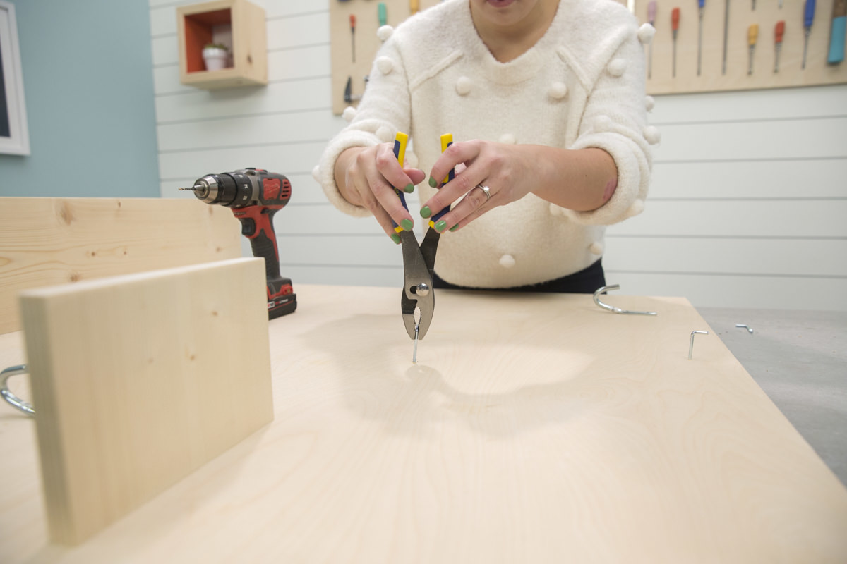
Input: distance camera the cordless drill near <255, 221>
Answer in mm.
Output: 801 mm
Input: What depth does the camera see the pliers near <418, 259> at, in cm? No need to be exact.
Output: 59 cm
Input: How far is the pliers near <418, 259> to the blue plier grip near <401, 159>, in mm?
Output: 101 mm
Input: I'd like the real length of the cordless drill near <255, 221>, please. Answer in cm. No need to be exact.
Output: 20 cm
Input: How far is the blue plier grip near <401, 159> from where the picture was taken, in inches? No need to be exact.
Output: 23 in
